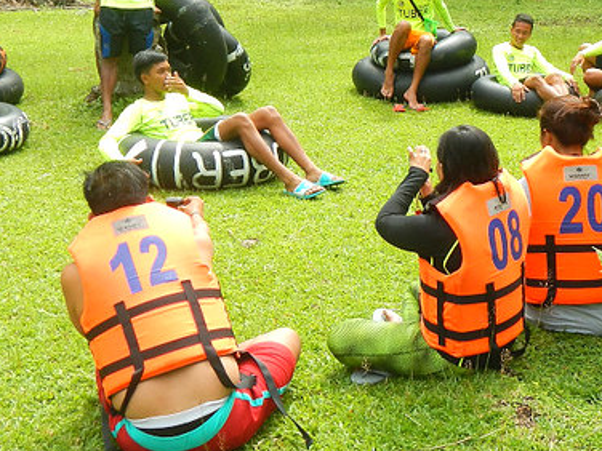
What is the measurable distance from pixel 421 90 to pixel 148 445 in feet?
19.5

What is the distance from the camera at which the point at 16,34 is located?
1274 cm

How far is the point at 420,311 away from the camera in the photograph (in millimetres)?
3982

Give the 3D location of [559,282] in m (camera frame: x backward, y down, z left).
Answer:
(-3.91, 0.26, -1.20)

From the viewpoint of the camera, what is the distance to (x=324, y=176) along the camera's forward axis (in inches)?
244

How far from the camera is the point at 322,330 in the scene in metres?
4.27

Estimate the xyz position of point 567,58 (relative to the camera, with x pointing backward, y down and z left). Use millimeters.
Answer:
(-10521, -2134, -3409)

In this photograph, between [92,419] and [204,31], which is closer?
[92,419]

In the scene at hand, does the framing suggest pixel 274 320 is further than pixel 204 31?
No

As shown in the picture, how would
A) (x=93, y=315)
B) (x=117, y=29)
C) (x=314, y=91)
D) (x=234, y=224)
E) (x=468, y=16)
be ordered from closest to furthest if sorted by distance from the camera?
(x=93, y=315) → (x=234, y=224) → (x=117, y=29) → (x=314, y=91) → (x=468, y=16)

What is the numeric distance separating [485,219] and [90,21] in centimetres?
1191

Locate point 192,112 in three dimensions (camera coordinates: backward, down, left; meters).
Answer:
(-6.60, -0.89, 0.84)

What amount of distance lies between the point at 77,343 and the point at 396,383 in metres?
1.56

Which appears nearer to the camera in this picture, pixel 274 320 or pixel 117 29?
pixel 274 320

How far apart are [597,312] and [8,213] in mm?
3896

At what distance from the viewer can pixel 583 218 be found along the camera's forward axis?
3.75 metres

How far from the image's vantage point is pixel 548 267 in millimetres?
3893

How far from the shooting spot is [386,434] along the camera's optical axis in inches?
136

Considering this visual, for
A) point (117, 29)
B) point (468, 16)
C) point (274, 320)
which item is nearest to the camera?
point (274, 320)

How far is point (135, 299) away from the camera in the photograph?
124 inches

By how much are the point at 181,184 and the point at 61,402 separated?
104 inches

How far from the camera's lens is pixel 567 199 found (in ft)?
12.2

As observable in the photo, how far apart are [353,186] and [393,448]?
10.1 feet
